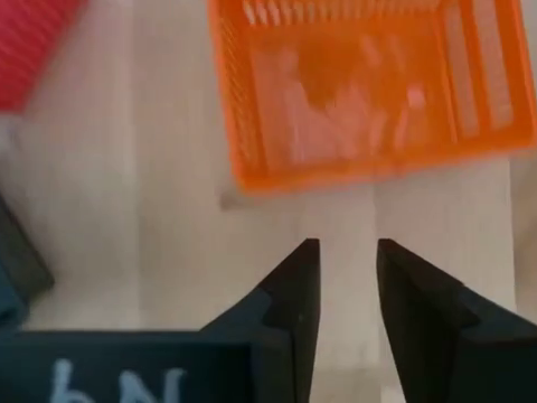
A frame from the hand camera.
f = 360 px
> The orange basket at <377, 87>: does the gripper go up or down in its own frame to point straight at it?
up
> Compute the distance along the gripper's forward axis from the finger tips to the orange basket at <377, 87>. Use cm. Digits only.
14
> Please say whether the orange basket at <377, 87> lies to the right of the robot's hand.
Yes
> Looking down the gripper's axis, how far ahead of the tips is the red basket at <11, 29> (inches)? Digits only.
3
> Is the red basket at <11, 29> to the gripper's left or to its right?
left
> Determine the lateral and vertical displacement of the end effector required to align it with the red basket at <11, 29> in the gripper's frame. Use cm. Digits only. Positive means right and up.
-15, 7
